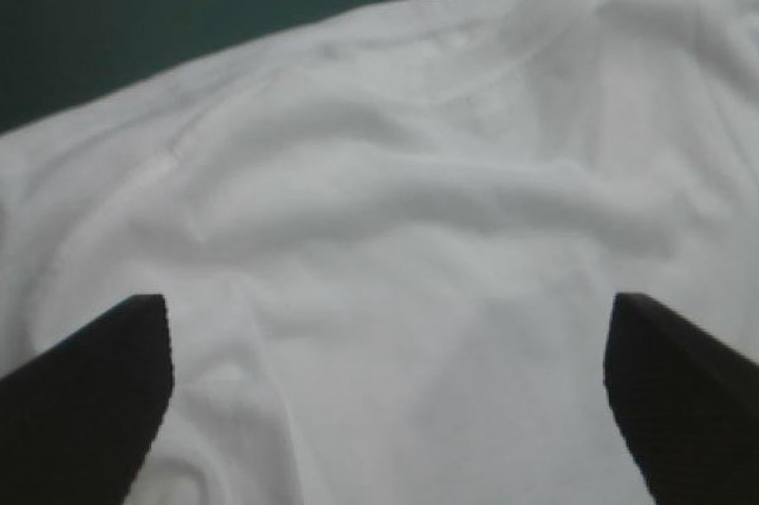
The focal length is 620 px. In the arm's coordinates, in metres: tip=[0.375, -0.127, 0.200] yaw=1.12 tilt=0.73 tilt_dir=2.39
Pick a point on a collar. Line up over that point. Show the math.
Collar: at (529, 30)
Going straight down, the gripper lands at: (308, 363)
Offset right in the picture ≈ 0.109 m
Offset up in the picture ≈ 0.162 m
Picture right, in the arm's axes = (cos(yaw), sin(yaw)) = (cos(1.12), sin(1.12)) = (0.436, 0.900)
Picture up, in the arm's axes = (-sin(yaw), cos(yaw)) = (-0.900, 0.436)
Move = offset right × picture right + offset up × picture up = 0.109 × (0.436, 0.900) + 0.162 × (-0.900, 0.436) = (-0.098, 0.169) m
Target = tip + move = (0.375, -0.127) + (-0.098, 0.169) = (0.277, 0.042) m
Length of the move = √((-0.098)² + 0.169²) = 0.195 m
Lined up already (within 0.02 m)? 0.195 ≥ 0.02, so no
